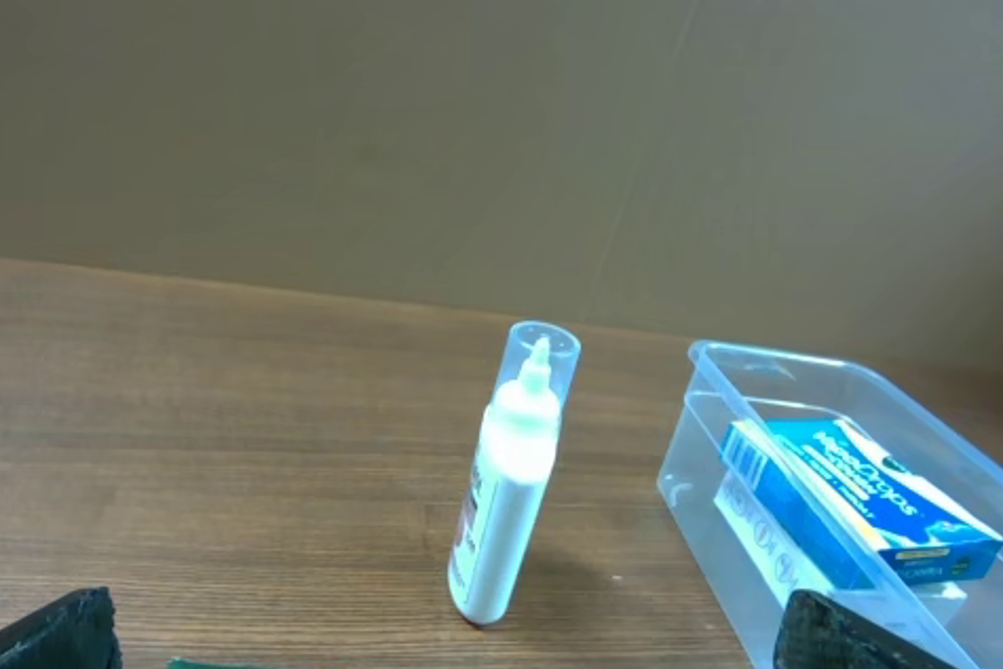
**Question:** Could you check if the white bottle is to the left or right of the blue box at (925, 537) in this image?
**Answer:** left

**Question:** Please say whether the white bottle is narrow enough for gripper fingers that open to 7.1 cm.
**Answer:** yes

**Question:** To put the blue box at (925, 537) at the white bottle, which way in the frame must it move? Answer with up or down.
**Answer:** up

